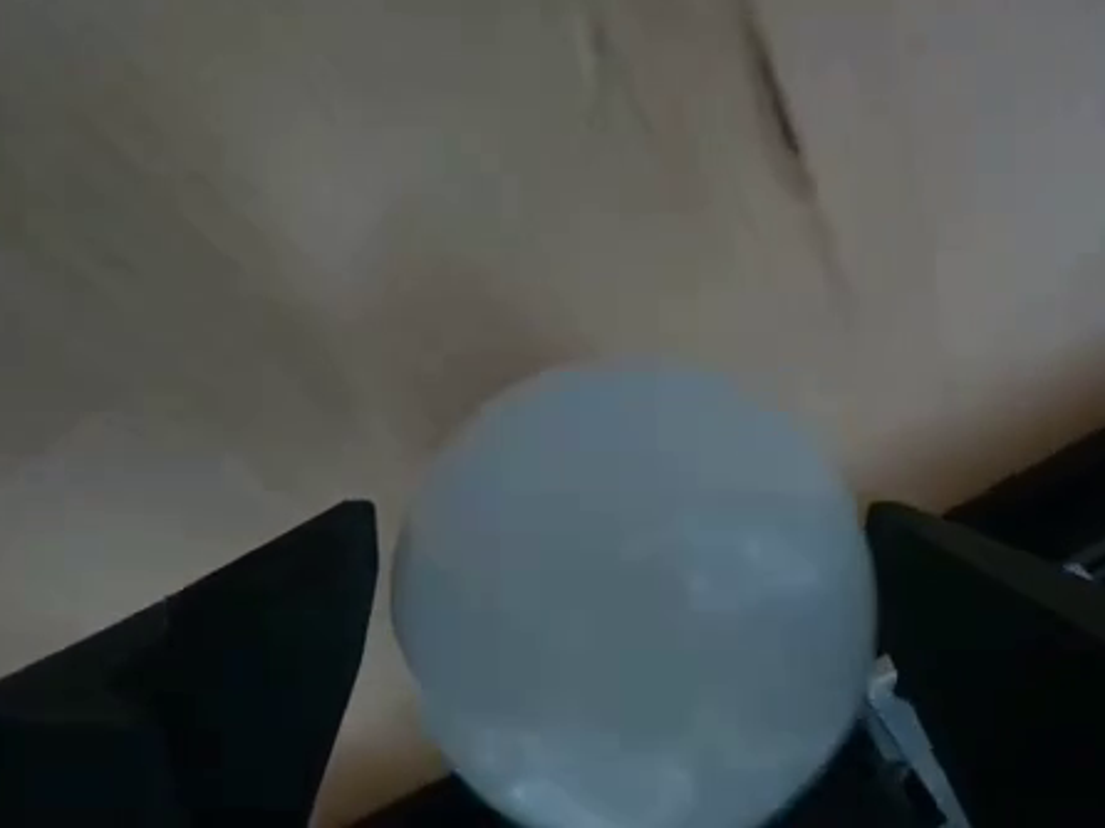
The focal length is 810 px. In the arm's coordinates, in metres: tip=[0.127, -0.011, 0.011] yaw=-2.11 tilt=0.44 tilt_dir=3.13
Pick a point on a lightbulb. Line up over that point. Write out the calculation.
Lightbulb: at (613, 593)
Where the gripper would land: (585, 422)
Offset right in the image ≈ -0.008 m (as if seen from straight overhead; perspective puts the point's pixel right of the landing spot)
Offset up in the image ≈ 0.013 m (as if seen from straight overhead; perspective puts the point's pixel below the landing spot)
Image right, in the arm's axes = (cos(yaw), sin(yaw)) = (cos(-2.11), sin(-2.11)) = (-0.513, -0.858)
Image up, in the arm's axes = (-sin(yaw), cos(yaw)) = (0.858, -0.513)
Move = offset right × image right + offset up × image up = -0.008 × (-0.513, -0.858) + 0.013 × (0.858, -0.513) = (0.015, 0.000) m
Target = tip + move = (0.127, -0.011) + (0.015, 0.000) = (0.142, -0.011) m
Distance to move = √(0.015² + 0.000²) = 0.015 m
Lined up to begin with (within 0.02 m)? 0.015 < 0.02, so yes
